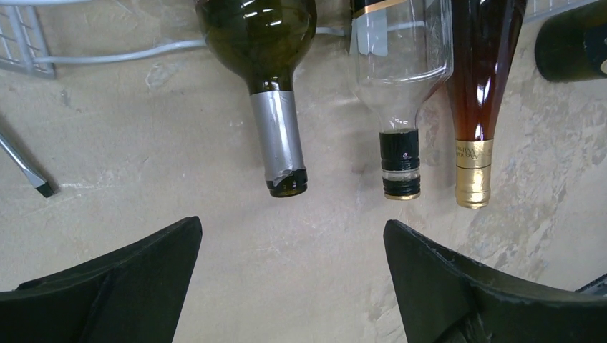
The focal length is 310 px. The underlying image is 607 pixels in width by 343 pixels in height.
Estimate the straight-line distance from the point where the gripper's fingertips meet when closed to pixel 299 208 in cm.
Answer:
12.4

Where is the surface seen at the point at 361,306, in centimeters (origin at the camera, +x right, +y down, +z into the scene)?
(5.4, 13.4, 30.8)

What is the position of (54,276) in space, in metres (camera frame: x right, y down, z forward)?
(-0.066, 0.027, 0.080)

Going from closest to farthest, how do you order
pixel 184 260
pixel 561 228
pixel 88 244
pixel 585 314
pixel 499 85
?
pixel 585 314
pixel 184 260
pixel 88 244
pixel 499 85
pixel 561 228

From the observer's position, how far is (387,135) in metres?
0.232

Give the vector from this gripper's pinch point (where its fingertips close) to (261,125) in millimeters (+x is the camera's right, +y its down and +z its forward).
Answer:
(-22, -55, 52)

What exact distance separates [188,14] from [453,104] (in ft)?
0.739

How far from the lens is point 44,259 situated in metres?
0.218

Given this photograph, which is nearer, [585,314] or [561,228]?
[585,314]

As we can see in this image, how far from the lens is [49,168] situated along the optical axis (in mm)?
210

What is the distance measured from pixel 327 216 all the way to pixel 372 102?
0.111 m

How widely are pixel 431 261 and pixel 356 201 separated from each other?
19.5 cm

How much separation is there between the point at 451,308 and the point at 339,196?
20.2 cm

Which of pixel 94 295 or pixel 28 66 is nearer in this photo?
pixel 94 295

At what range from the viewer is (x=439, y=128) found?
0.999 feet

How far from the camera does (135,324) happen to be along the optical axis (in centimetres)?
9.1

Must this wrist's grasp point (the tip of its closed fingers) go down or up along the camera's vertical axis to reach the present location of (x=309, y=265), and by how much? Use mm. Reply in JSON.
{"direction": "down", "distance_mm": 61}

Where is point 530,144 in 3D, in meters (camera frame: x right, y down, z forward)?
(0.253, -0.032, 0.346)

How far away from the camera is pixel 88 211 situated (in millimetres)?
222

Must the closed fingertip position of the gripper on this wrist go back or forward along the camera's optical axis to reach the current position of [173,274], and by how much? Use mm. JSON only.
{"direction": "back", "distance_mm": 32}

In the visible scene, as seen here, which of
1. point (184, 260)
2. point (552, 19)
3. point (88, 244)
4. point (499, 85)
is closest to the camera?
point (184, 260)

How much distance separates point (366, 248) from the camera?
29.9 centimetres

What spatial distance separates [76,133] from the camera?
0.212m

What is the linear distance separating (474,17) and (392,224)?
0.619 ft

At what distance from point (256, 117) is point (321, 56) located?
95 millimetres

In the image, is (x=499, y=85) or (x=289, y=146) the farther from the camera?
(x=499, y=85)

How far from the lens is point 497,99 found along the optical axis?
9.89 inches
